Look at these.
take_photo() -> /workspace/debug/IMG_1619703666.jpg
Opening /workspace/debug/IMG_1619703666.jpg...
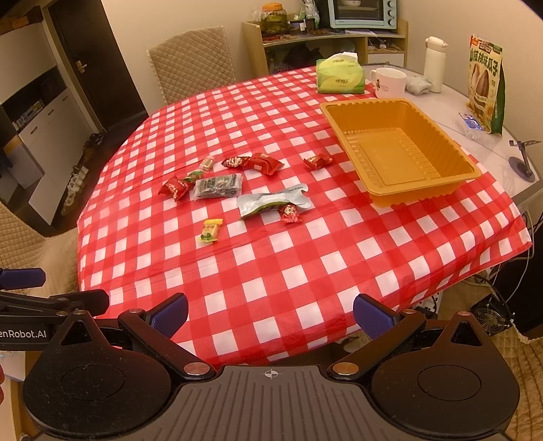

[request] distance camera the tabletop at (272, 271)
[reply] 13.3 inches
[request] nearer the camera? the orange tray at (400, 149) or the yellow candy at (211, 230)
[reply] the yellow candy
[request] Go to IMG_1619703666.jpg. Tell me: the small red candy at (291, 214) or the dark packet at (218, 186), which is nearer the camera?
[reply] the small red candy
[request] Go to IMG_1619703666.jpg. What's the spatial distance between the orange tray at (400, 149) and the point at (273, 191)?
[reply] 10.8 inches
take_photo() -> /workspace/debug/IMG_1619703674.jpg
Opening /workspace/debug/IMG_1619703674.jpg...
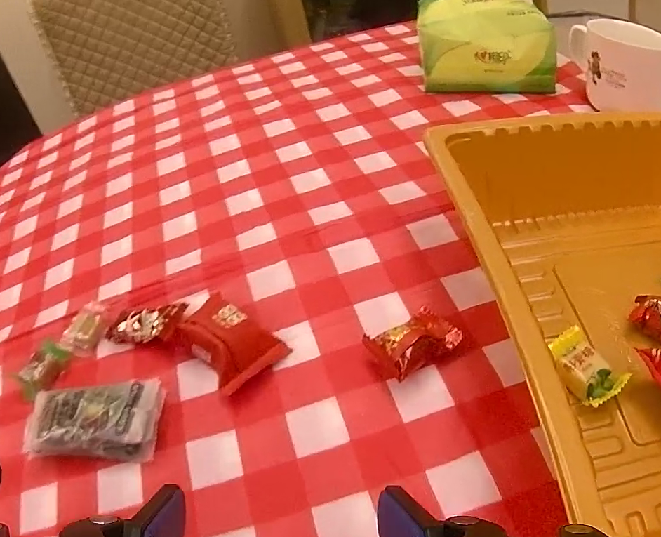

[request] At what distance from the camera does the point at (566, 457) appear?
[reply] 6.1 inches
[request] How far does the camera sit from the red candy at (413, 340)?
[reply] 10.2 inches
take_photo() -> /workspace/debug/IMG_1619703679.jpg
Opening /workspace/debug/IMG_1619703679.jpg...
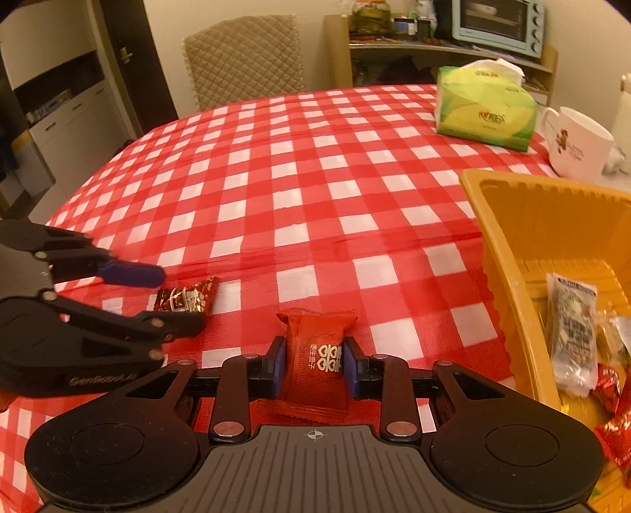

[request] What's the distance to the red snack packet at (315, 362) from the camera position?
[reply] 5.1 inches
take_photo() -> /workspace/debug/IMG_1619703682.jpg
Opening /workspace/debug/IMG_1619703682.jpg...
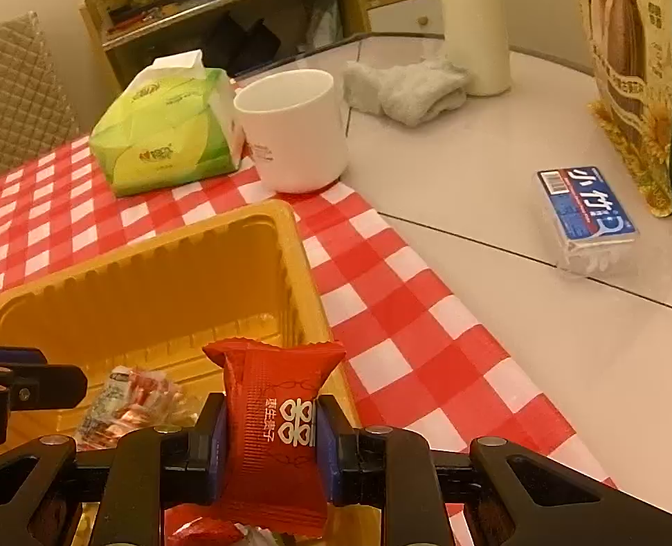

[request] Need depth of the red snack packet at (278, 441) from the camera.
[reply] 5.0 inches
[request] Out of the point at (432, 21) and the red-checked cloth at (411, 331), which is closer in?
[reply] the red-checked cloth at (411, 331)
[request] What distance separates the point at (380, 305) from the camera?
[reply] 12.5 inches
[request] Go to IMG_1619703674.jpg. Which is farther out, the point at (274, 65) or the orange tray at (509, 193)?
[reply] the point at (274, 65)
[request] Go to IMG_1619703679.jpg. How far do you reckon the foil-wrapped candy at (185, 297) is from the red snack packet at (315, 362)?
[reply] 4.5 inches
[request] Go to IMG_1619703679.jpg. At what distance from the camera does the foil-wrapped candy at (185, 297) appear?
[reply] 7.6 inches
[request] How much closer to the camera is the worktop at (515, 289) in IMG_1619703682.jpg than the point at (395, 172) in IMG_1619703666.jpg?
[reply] 3.5 inches
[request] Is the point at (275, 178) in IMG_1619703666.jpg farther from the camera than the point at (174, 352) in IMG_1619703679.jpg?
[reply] yes
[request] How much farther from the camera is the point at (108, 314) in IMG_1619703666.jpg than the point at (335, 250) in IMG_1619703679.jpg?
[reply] 4.3 inches
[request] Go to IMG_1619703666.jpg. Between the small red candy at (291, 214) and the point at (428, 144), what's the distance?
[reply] 12.5 inches
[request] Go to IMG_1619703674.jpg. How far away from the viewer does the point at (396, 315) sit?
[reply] 11.7 inches
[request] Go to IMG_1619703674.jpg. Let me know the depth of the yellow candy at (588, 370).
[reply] 9.2 inches
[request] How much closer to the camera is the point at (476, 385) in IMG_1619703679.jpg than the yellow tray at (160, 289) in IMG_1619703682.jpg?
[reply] 9.5 inches
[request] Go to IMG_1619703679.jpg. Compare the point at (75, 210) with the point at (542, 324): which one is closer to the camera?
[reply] the point at (542, 324)
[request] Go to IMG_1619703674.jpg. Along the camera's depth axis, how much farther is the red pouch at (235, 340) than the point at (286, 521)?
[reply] 2.4 inches
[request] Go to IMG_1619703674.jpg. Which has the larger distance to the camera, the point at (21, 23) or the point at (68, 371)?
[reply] the point at (21, 23)
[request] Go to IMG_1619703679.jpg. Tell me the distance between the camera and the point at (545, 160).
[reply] 11.2 inches
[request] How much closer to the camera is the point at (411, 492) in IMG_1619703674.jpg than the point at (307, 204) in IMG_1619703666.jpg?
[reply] 6.3 inches
